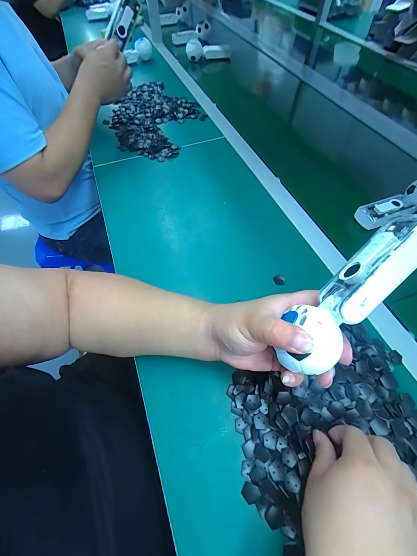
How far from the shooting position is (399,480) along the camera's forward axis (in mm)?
211

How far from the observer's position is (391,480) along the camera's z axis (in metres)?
0.209

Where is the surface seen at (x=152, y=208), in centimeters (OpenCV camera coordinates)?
(-12.0, -14.9, 51.3)

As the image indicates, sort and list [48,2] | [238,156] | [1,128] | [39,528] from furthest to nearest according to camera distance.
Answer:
[48,2], [238,156], [1,128], [39,528]

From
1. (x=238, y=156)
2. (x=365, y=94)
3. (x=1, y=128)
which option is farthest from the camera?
(x=365, y=94)

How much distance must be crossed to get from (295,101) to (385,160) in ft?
2.168

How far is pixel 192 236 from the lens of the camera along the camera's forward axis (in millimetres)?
463

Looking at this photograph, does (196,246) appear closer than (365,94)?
Yes

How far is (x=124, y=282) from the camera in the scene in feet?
1.091

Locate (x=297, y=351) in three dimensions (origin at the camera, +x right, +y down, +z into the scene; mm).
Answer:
(74, 62, 200)

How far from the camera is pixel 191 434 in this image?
0.299 m

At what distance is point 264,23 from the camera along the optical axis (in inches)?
67.68

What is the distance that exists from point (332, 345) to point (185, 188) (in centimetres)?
44.1

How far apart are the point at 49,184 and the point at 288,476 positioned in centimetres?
61.7

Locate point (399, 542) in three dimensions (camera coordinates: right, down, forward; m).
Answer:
(0.149, 0.206, 0.186)

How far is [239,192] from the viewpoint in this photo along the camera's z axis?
0.501m

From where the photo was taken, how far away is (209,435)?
0.970ft

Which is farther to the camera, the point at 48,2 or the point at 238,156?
the point at 48,2

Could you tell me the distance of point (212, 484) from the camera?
27.5 centimetres

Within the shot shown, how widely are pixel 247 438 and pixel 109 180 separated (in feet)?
1.932

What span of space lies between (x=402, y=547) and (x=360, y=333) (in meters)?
0.219

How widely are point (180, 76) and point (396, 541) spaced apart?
4.327 ft

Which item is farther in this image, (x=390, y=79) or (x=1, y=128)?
(x=390, y=79)
